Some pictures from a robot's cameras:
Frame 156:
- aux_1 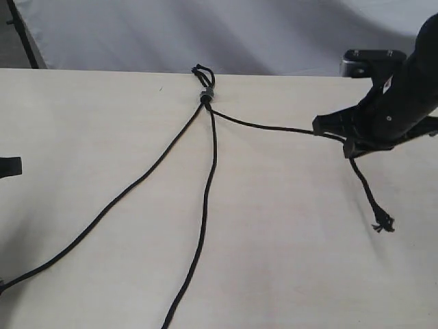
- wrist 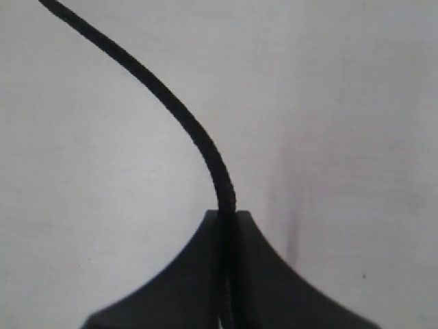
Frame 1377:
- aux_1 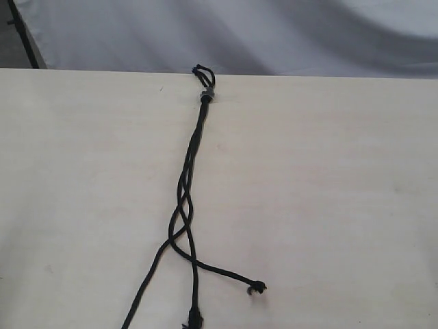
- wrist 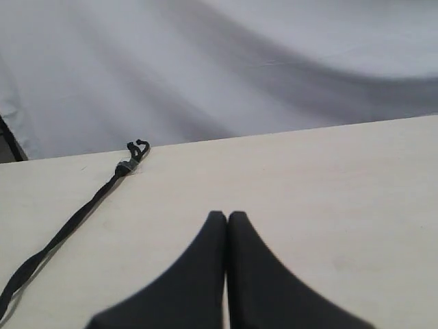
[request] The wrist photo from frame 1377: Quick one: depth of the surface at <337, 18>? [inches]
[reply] Approximately 32 in.
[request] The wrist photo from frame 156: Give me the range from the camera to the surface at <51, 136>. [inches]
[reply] It's 10 in away.
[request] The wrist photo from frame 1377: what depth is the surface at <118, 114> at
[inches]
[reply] 40 in or so.
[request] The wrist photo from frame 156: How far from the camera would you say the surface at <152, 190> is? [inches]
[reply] The depth is 9 in.
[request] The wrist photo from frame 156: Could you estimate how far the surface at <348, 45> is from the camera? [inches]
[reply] 9 in, roughly.
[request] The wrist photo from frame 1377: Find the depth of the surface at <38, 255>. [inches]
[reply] Somewhere near 18 in.
